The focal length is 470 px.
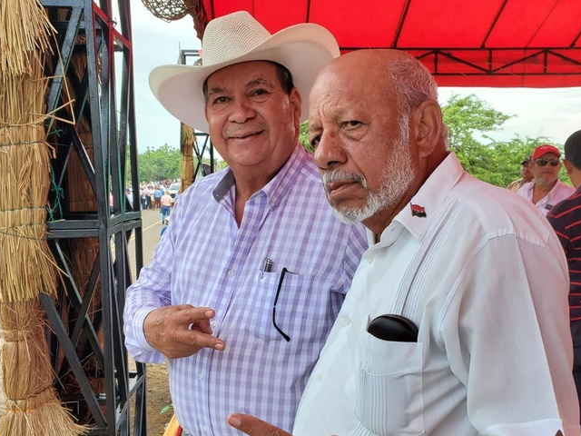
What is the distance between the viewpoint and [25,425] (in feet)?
7.74

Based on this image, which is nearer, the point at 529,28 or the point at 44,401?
the point at 44,401

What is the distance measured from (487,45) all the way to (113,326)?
20.3 ft

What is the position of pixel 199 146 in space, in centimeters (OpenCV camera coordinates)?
(-215, -168, 1097)

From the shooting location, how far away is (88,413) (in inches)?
113

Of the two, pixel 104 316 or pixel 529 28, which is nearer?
pixel 104 316

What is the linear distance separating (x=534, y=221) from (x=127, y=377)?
265 cm

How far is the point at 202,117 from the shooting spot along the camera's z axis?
7.94 feet

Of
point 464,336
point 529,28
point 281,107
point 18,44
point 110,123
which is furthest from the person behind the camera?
point 529,28

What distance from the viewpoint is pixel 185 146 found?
7.72 metres

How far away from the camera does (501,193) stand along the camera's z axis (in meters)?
0.98

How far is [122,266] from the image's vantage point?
2745 millimetres

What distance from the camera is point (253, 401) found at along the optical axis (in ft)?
4.87

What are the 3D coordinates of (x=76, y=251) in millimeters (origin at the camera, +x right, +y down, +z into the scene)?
(-1248, 193, 2703)

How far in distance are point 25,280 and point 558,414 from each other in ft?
7.38

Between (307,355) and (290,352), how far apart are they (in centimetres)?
5

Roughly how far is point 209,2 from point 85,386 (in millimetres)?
4161

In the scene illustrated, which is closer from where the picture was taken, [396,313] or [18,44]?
[396,313]

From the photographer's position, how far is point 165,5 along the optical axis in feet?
14.7

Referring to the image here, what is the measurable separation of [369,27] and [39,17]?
4759 millimetres

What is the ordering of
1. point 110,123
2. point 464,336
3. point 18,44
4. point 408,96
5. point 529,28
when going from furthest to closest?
point 529,28 → point 110,123 → point 18,44 → point 408,96 → point 464,336

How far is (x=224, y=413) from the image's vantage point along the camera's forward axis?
1.51m

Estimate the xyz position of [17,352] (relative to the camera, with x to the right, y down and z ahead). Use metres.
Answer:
(-1.37, 0.68, 2.33)
